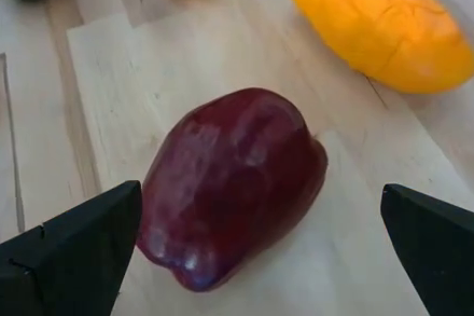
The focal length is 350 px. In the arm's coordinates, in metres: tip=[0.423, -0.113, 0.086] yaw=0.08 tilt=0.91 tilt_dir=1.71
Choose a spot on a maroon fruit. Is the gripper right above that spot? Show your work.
Maroon fruit: pixel (234, 180)
Spot straight below the gripper: (264, 217)
Gap right in the image: about -0.010 m
Gap up in the image: about 0.012 m
Image right, in the arm's axes = (cos(yaw), sin(yaw)) = (cos(0.08), sin(0.08)) = (0.997, 0.080)
Image up, in the arm's axes = (-sin(yaw), cos(yaw)) = (-0.080, 0.997)
Move = gap right * image right + gap up * image up = -0.010 * (0.997, 0.080) + 0.012 * (-0.080, 0.997) = (-0.011, 0.011) m
Goal = tip + move = (0.423, -0.113) + (-0.011, 0.011) = (0.412, -0.102) m
Length of the move = sqrt((-0.011)^2 + 0.011^2) = 0.016 m
Lined up (within 0.02 m)? 0.016 < 0.02, so yes
